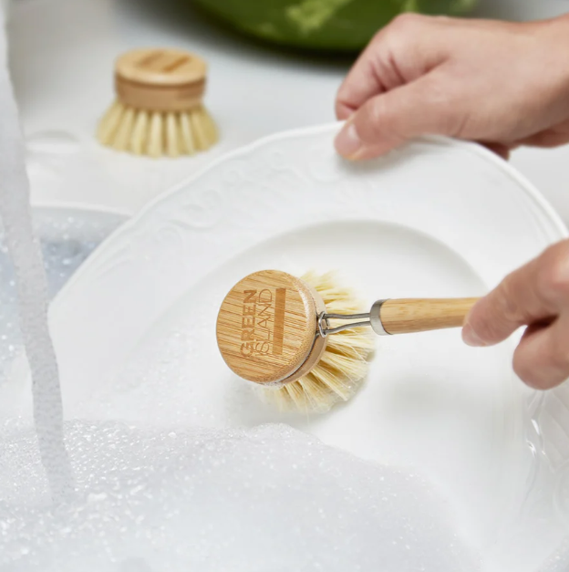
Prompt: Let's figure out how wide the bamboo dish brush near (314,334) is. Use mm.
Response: about 59 millimeters

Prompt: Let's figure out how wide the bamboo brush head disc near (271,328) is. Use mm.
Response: about 49 millimeters

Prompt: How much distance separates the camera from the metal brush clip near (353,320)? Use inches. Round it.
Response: about 20 inches

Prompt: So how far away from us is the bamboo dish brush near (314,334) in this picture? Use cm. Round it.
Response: about 48 centimeters

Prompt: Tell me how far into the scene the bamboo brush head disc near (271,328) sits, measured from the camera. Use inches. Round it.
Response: about 19 inches

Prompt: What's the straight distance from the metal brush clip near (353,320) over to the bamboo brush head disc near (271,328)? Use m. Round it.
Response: about 0.04 meters

